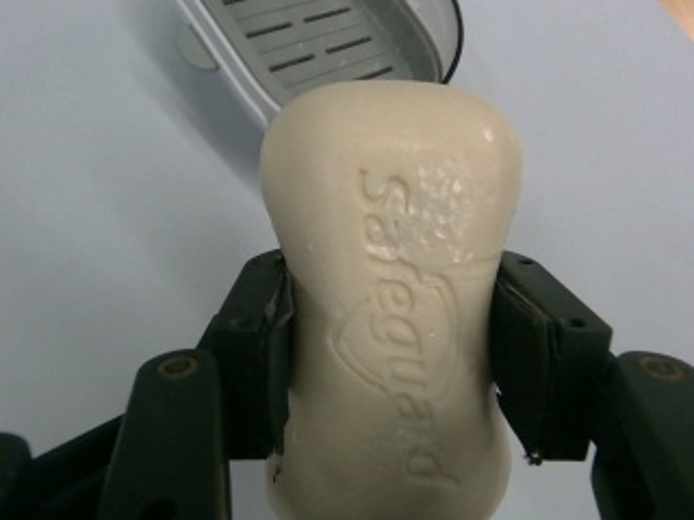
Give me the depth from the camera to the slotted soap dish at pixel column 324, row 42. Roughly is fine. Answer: 19 centimeters
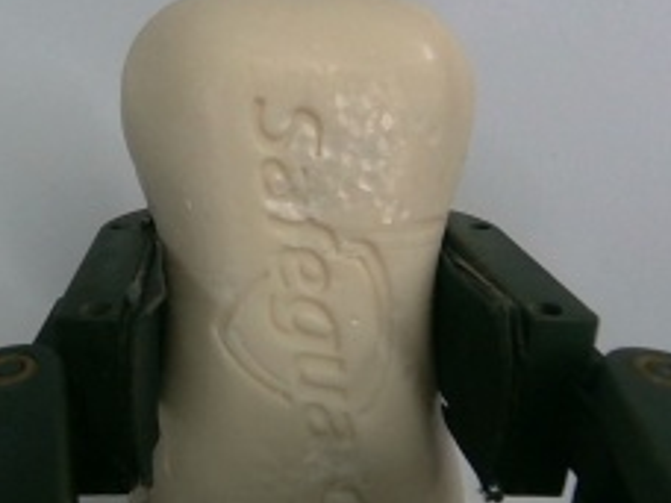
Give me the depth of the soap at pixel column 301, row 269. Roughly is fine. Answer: 8 centimeters
